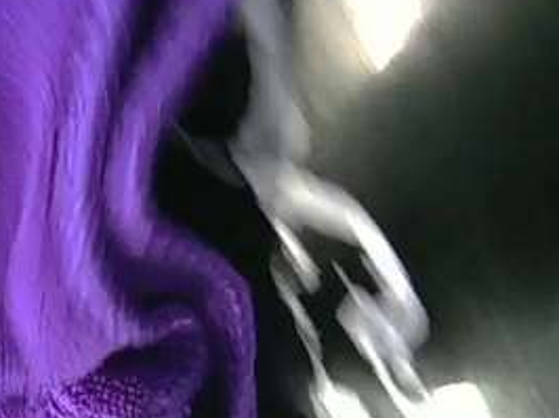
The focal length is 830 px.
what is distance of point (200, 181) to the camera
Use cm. The depth is 11.4 cm.
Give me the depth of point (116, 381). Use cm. 13.2 cm.
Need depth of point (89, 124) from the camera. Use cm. Somewhere near 11.3 cm.
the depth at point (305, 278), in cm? 11.5 cm from the camera.
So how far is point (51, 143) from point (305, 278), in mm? Roughly 42 mm.
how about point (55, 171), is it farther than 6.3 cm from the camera Yep.
